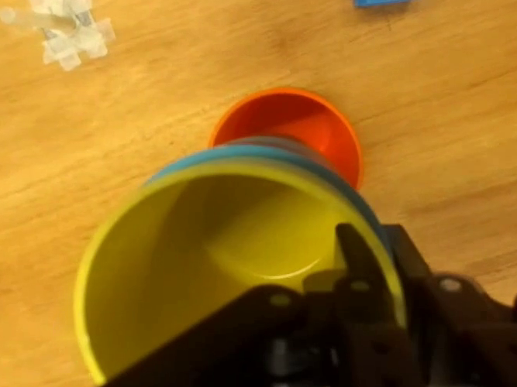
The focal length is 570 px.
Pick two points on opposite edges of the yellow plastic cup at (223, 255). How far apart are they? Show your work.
Actual span ≈ 8.3 cm
Edge pixels: (75, 293), (365, 219)
Apparent span = √((365 - 75)² + (293 - 219)²) = 299 px
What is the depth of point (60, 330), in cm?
42.2
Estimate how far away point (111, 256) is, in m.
0.170
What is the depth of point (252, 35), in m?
0.344
